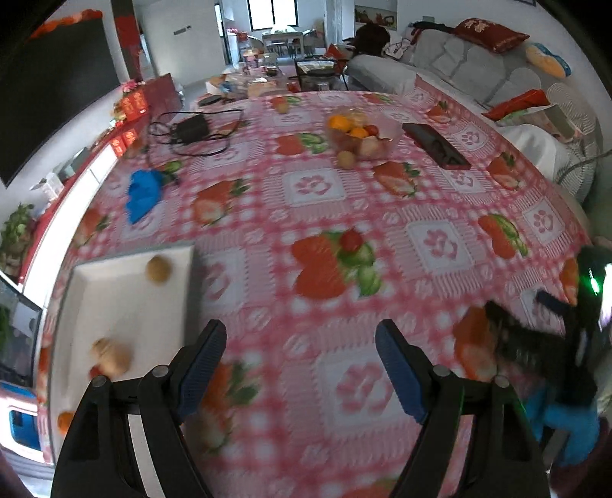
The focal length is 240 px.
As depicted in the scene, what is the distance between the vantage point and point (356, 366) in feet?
0.566

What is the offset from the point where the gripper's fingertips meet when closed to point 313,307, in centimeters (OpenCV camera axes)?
(1.2, 0.6, 7.3)

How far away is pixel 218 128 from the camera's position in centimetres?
44.0

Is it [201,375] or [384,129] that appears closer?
[201,375]

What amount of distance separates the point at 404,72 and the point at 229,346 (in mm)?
1978

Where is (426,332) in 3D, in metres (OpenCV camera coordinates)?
(0.113, 0.063, 0.181)

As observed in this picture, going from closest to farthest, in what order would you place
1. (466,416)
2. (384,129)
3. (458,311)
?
1. (466,416)
2. (458,311)
3. (384,129)

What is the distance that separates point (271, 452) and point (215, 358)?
0.113 meters

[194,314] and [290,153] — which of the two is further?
[290,153]

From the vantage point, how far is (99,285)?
22.4 centimetres

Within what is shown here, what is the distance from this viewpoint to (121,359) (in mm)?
158

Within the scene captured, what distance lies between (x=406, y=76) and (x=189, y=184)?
1.766 metres

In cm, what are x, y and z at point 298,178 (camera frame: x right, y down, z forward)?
(-0.2, -11.3, 30.6)

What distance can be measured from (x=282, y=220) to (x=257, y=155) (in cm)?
15.8

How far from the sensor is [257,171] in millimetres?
321

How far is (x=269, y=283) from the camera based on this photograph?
0.719 ft

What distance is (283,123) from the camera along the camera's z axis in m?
0.416

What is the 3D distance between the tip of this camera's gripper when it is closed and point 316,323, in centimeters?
6.9

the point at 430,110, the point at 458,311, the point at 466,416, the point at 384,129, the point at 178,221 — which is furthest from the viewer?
the point at 430,110

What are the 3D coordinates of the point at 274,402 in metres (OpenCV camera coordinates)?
(-0.020, 0.110, 0.159)

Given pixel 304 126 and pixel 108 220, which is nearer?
pixel 108 220

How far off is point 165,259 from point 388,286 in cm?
22.7

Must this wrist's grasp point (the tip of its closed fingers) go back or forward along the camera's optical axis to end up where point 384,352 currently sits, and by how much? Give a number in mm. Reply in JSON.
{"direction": "back", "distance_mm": 34}

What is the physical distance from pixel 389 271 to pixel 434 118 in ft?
1.612

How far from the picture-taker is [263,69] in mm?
840

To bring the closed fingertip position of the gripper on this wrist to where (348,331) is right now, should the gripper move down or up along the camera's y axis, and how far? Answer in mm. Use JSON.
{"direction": "down", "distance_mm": 24}

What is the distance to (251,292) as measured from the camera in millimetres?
215
